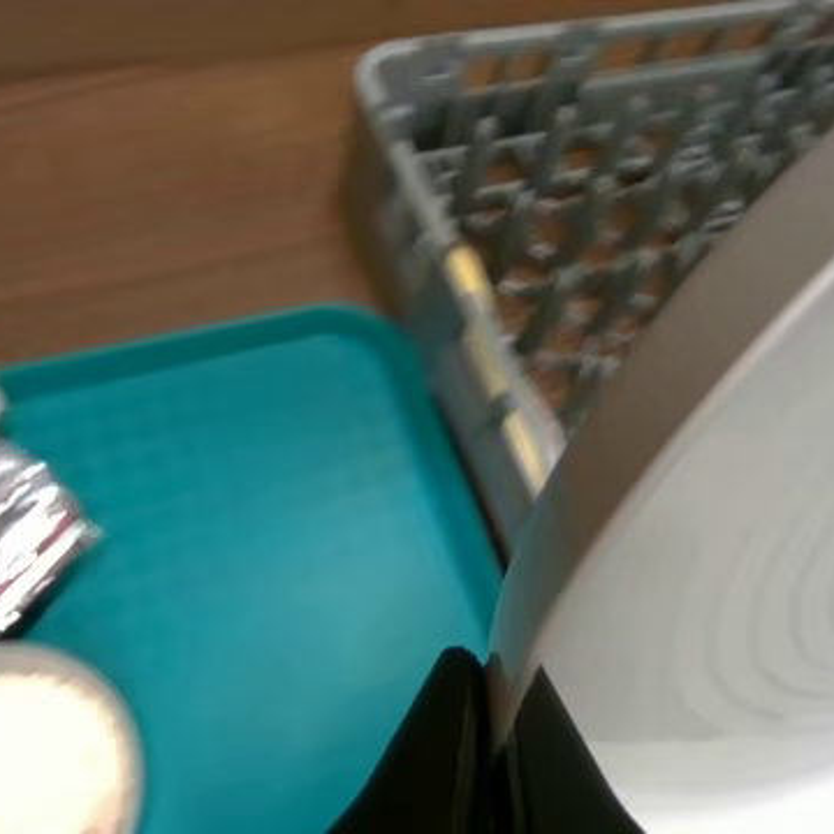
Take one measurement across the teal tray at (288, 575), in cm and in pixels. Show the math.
Physical size: about 22.5 cm
Opposite edges: (33, 623), (486, 536)
Size in pixels = sqrt((486 - 33)^2 + (623 - 536)^2) = 461 px
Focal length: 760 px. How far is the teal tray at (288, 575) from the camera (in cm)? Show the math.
Distance = focal length * physical size / size in pixels = 760 * 22.5 / 461 = 37.1 cm
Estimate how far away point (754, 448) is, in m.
0.091
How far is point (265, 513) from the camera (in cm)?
39.9
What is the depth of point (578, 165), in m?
0.543
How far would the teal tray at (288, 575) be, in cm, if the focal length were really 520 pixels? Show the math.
Distance = focal length * physical size / size in pixels = 520 * 22.5 / 461 = 25.4 cm
